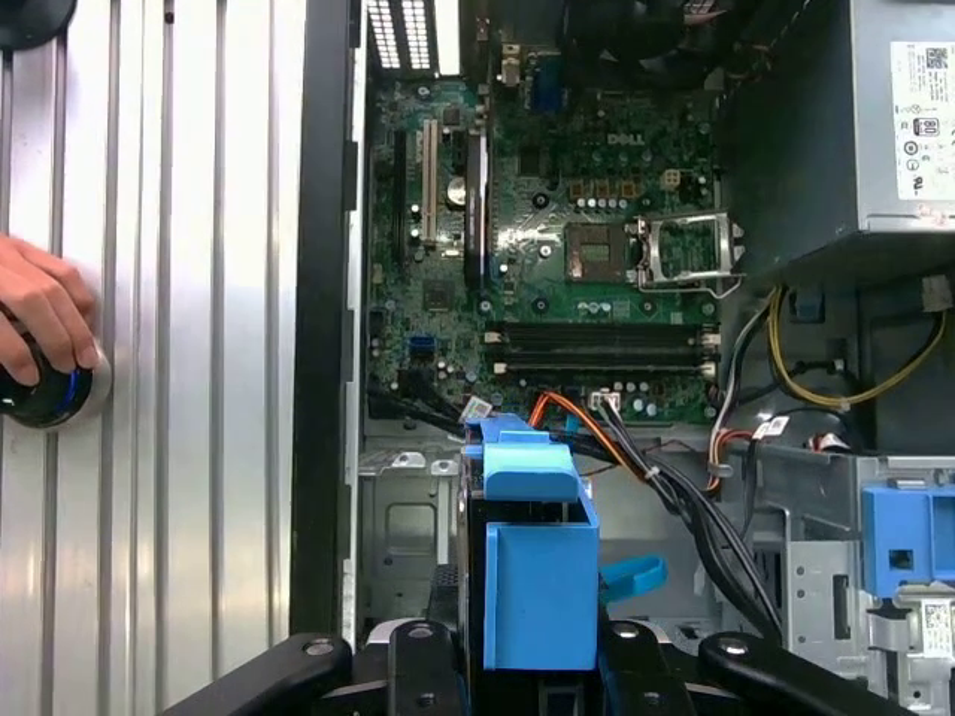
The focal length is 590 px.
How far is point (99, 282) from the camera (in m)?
0.431
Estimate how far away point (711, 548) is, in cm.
31.1
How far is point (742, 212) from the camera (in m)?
0.395
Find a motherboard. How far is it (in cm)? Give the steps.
Location: (515, 193)
Edges: (542, 390), (547, 55)
Size in pixels = √((547 − 542)² + (390 − 55)²) = 335 px
Real size ≈ 22.5 cm
Depth = focal length × real size / size in pixels = 590 × 22.5 / 335 = 39.6 cm
